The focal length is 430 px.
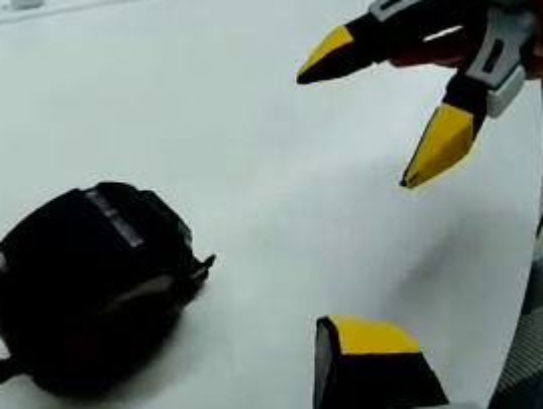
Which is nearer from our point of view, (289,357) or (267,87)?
(289,357)

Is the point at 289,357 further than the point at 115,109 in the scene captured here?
No

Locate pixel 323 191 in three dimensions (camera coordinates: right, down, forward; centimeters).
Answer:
(4.0, -0.9, 32.4)

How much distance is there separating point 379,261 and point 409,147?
0.558 feet

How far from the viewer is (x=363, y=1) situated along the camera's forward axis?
84.2 centimetres

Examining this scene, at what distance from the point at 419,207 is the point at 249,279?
177mm

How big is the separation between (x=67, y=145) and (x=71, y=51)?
156 mm

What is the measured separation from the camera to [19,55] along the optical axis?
0.34 metres

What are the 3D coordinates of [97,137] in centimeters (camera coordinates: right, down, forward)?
(-12.7, -4.8, 28.8)

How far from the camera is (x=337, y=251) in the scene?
0.28 m

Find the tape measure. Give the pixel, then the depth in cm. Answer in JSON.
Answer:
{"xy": [87, 283], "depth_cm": 12.5}

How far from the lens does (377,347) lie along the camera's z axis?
104 millimetres

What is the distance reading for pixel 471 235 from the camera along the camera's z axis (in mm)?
343

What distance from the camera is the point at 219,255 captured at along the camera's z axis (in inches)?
9.84

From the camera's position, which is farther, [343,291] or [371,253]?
[371,253]

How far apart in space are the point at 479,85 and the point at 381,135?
203 millimetres

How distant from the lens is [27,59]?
0.34 meters

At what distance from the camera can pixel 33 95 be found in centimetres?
30.0
